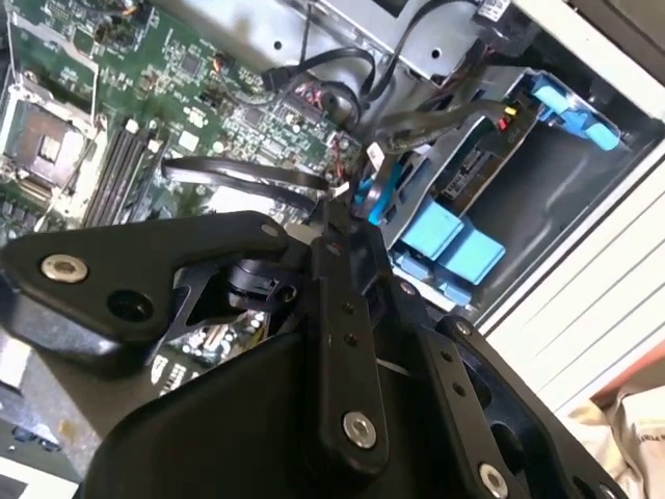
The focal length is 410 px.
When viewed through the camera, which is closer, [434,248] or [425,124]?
[425,124]

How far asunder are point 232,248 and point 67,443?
0.047 meters

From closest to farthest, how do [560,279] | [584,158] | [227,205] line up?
[584,158] < [227,205] < [560,279]

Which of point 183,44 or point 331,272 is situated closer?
point 331,272

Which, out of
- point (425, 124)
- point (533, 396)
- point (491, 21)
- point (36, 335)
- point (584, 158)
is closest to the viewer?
point (36, 335)

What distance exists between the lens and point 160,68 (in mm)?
309

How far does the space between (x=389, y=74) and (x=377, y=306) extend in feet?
0.550

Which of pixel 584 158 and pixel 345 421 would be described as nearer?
pixel 345 421

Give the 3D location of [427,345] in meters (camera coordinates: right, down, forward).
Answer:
(0.021, 0.021, 0.091)

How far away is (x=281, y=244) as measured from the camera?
10.7cm

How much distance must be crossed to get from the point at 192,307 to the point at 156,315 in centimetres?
2.6

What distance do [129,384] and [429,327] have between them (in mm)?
72

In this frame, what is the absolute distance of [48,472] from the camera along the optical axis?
11.69 inches

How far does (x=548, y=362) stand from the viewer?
0.447 metres

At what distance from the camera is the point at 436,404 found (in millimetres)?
77

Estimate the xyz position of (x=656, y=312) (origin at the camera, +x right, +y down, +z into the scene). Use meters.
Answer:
(0.331, 0.065, 0.414)

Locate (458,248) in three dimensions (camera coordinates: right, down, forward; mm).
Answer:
(69, 0, 221)

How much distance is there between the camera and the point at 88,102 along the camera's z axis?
319mm

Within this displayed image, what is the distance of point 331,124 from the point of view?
12.76 inches

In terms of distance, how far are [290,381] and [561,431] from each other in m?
0.061

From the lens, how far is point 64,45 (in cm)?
27.2

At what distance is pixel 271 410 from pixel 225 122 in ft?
0.968

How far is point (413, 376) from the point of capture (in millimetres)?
88
